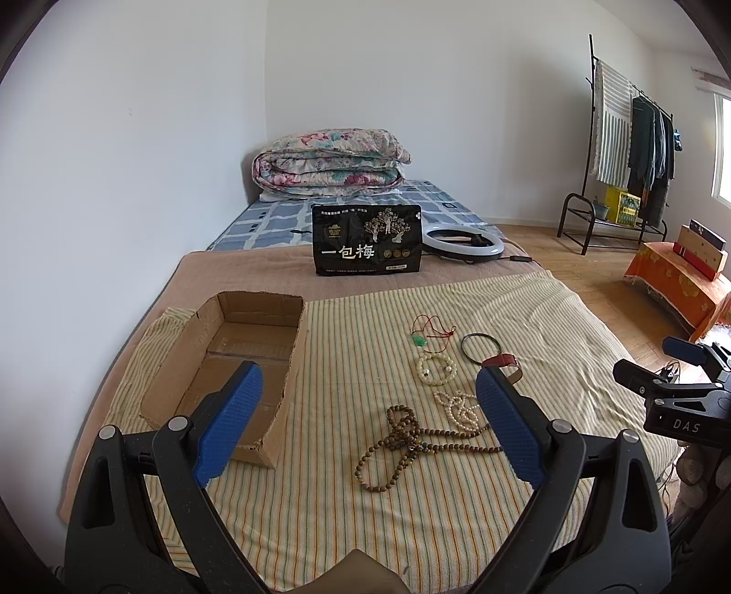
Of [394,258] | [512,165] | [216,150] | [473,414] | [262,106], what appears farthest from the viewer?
[512,165]

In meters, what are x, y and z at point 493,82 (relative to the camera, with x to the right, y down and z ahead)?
(0.854, -1.388, 1.387)

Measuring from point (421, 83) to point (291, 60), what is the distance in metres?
0.816

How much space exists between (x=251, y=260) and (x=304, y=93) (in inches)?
51.26

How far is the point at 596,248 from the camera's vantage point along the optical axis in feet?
5.473

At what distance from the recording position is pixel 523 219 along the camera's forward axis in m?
1.953

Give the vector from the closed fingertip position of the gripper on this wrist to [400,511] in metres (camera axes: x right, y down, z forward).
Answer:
(0.034, 0.188, 0.085)

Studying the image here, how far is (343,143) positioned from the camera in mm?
1139

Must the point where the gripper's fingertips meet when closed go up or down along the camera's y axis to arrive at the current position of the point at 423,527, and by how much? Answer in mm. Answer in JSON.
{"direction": "down", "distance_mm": 200}

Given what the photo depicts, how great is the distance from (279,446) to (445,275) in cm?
49.3

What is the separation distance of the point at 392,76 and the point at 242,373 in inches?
72.68

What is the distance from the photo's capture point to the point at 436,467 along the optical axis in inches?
10.12

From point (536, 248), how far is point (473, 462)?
1.729 metres

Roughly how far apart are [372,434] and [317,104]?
1.724m

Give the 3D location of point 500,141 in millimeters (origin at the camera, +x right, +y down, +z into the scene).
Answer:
(939, -1025, 1622)

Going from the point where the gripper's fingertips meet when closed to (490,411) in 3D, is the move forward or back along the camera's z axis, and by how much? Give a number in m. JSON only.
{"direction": "back", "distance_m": 0.037}

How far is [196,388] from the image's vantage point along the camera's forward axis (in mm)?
329

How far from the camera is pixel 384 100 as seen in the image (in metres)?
1.449

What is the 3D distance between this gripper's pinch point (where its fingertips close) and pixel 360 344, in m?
0.302

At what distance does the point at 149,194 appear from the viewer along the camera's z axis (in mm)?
484

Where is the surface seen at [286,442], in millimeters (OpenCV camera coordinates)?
(-94, 180, 284)

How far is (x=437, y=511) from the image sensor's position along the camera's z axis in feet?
0.692

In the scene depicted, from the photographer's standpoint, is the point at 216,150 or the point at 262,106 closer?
the point at 216,150

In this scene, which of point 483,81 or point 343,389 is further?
point 483,81

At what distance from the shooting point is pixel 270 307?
0.440m

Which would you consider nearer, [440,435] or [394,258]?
[440,435]

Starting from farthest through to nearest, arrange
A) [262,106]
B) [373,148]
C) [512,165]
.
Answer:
[512,165]
[262,106]
[373,148]
